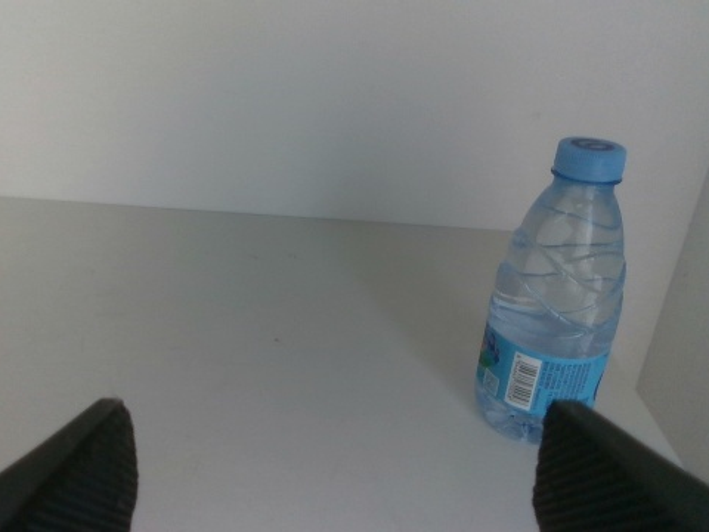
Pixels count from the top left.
the bottle at (560, 274) real-world length: 16.3 centimetres
estimated depth of the bottle at (560, 274): 33.2 centimetres
